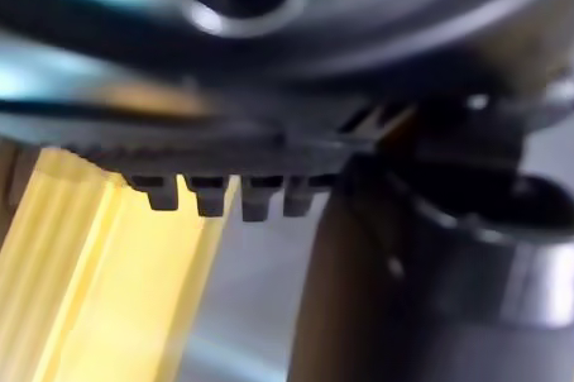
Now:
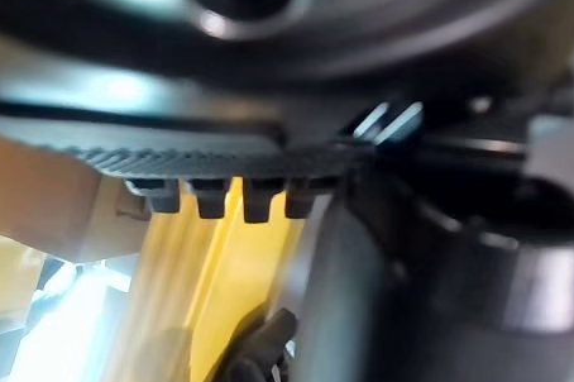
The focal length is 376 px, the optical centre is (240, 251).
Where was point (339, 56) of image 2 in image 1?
on the gripper
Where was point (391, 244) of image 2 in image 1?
on the gripper
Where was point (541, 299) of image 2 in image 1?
moved
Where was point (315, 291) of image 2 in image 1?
on the gripper
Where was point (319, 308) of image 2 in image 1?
on the gripper
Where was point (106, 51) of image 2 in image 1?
on the gripper
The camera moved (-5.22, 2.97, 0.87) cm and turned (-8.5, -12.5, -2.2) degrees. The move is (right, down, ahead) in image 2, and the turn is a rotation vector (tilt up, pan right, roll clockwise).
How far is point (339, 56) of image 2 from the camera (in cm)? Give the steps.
In image 1: it moves with the camera, so can't triangulate
Depth by eye ≈ 4.4 cm
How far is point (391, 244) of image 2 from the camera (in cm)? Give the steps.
In image 1: it moves with the camera, so can't triangulate
Depth by eye ≈ 4.8 cm
